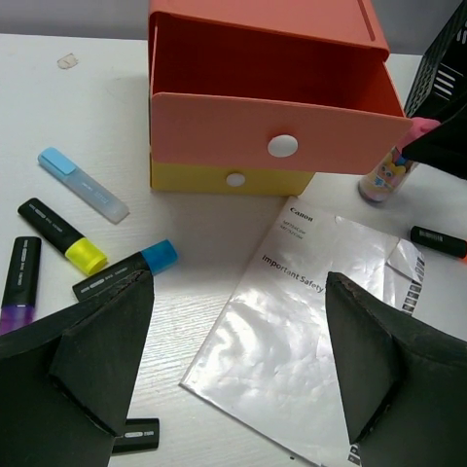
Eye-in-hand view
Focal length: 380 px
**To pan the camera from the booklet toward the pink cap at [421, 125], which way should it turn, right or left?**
right

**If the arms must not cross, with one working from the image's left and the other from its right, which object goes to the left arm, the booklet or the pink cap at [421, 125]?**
the booklet

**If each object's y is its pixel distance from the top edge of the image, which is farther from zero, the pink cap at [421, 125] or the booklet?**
the booklet

